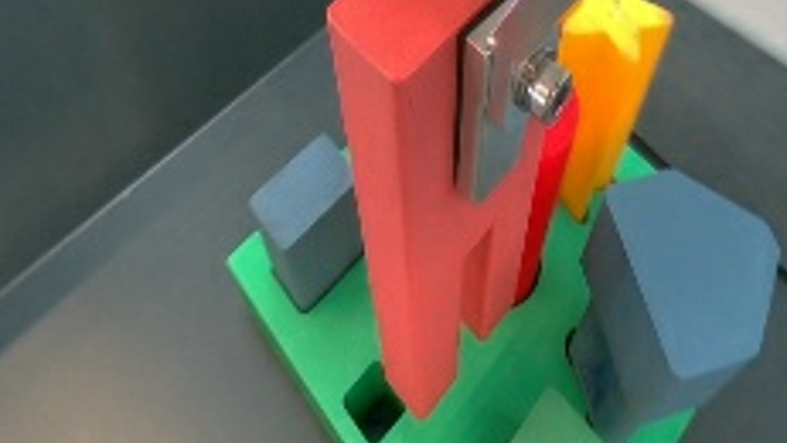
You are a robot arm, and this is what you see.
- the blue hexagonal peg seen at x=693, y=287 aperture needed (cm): 6
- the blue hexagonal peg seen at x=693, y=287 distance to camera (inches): 8
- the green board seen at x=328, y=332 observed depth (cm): 30
